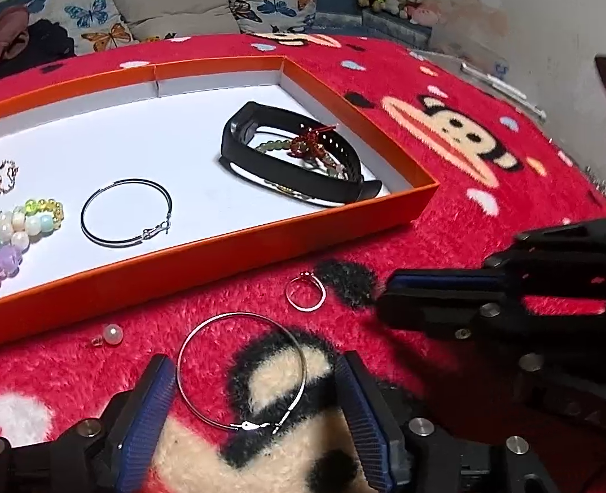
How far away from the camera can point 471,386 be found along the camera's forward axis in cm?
14.0

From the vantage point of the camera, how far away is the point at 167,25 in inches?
50.92

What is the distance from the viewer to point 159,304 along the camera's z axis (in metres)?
0.135

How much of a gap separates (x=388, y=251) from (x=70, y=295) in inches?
6.17

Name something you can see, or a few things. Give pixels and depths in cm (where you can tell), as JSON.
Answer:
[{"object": "large silver hoop", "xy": [241, 373]}, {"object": "pearl earring", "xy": [112, 334], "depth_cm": 11.6}, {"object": "hoop earring", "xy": [127, 219]}, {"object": "black band", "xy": [295, 160]}, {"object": "small ring", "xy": [304, 291]}, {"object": "orange tray", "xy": [154, 279], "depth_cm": 12.4}]

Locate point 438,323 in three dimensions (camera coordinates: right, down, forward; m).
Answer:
(0.051, 0.027, 0.120)

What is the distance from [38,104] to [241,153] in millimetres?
171

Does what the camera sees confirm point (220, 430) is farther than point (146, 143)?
No

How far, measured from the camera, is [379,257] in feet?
0.605

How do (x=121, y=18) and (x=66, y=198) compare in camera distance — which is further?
(x=121, y=18)

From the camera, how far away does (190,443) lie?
0.332 feet

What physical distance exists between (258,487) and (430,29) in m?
2.294

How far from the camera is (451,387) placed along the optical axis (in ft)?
0.450

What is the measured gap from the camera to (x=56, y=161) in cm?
17.6

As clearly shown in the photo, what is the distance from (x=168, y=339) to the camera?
126mm

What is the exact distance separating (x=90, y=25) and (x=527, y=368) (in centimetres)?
174.3

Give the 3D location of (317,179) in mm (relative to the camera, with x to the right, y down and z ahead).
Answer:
(8, -35, 183)

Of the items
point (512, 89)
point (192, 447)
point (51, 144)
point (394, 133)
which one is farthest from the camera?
point (512, 89)
